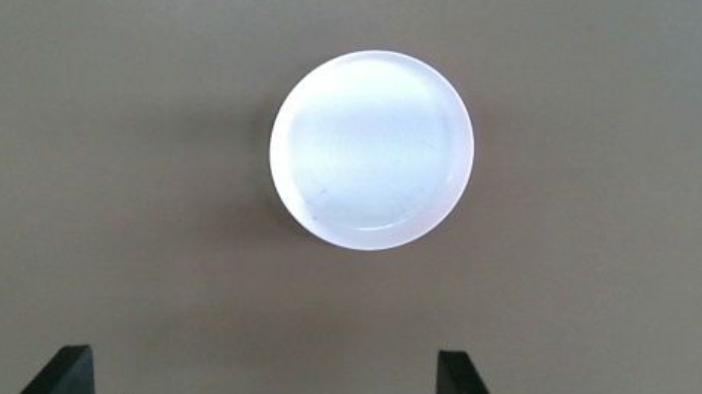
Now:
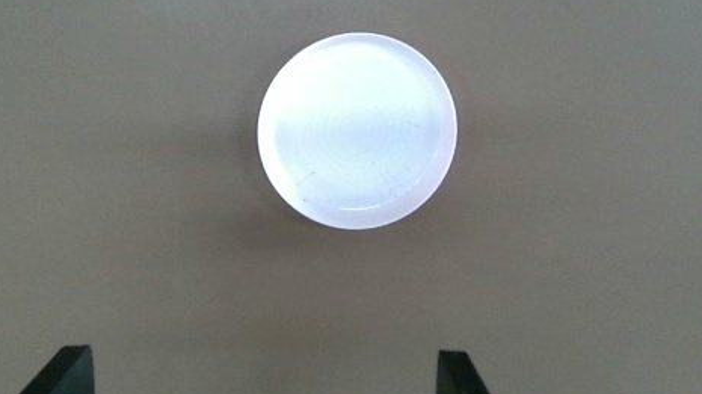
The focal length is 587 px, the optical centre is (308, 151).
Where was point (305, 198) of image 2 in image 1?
[315, 216]
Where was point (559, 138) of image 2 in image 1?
[575, 162]
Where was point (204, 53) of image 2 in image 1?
[217, 65]
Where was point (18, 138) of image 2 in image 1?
[22, 146]
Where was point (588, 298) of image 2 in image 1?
[597, 324]
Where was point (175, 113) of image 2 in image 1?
[185, 126]
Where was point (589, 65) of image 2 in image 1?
[609, 90]
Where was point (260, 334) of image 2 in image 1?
[264, 352]
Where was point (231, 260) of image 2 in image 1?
[237, 276]
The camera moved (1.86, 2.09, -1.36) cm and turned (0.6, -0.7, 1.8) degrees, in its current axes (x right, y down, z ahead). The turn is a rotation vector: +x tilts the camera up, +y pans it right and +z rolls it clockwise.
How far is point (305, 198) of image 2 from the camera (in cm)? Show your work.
Match in image 1: (315, 216)
Lens distortion: small
Corrected for the turn = (315, 216) rotated by (-0.6, 0.7, -1.8) degrees = (324, 222)
Shift in y = 222 - 198 = 24 px
Pixels from centre = 222 - 151 = 71 px
Depth = (focal length · move down - pixels from centre · move ahead) / shift = (587 · 2.09 - 71 · (-1.36)) / 24 = (1226.83 - (-96.56)) / 24 = 1323.39 / 24 = 55.1 cm
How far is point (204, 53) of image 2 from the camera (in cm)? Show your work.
Match in image 1: (217, 65)
Lens distortion: small
Corrected for the turn = (217, 65) rotated by (-0.6, 0.7, -1.8) degrees = (222, 74)
Shift in y = 74 - 53 = 21 px
Pixels from centre = 74 - 151 = -77 px
Depth = (focal length · move down - pixels from centre · move ahead) / shift = (587 · 2.09 - (-77) · (-1.36)) / 21 = (1226.83 - 104.72) / 21 = 1122.11 / 21 = 53.4 cm
